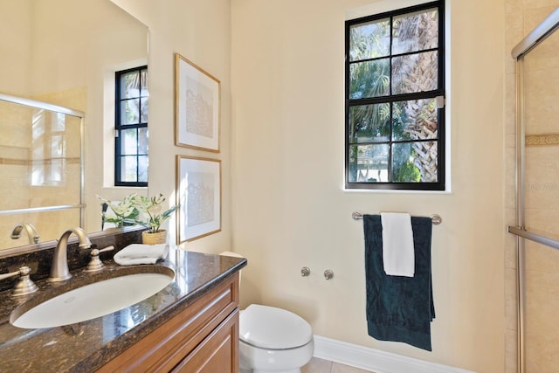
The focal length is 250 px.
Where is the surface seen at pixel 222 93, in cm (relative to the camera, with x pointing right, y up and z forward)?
(-43, 71, 187)

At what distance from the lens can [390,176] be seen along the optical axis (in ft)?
5.48

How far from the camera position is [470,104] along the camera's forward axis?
144 centimetres

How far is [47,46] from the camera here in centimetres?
88

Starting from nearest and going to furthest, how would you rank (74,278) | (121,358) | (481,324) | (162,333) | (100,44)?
(121,358), (162,333), (74,278), (100,44), (481,324)

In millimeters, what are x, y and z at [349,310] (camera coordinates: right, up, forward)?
(481, -849, 1690)

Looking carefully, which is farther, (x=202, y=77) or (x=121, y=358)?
(x=202, y=77)

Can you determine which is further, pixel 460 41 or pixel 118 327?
pixel 460 41

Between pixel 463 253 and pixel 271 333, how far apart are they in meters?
1.22

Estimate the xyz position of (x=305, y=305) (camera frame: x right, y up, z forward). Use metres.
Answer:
(0.19, -0.86, 1.80)

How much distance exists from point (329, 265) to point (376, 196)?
567mm

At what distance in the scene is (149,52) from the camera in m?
1.27

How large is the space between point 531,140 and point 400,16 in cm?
111

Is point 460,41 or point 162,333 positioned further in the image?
point 460,41

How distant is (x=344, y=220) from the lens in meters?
1.69

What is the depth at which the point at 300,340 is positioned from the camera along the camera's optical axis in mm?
1323

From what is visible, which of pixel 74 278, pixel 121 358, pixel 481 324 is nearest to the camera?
pixel 121 358

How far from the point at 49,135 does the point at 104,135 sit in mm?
221

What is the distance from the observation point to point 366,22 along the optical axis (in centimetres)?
174

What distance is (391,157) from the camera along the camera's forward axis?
1667 millimetres

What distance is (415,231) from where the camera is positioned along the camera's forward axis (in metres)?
1.50

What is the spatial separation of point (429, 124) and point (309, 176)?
835 mm

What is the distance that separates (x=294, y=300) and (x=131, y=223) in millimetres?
1238
